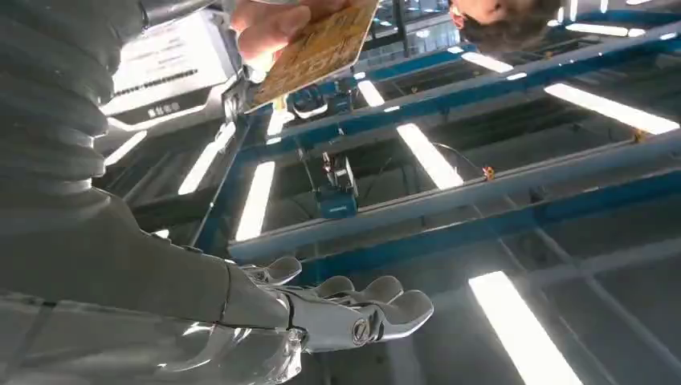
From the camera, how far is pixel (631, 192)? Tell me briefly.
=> Somewhere near 2.09 meters.
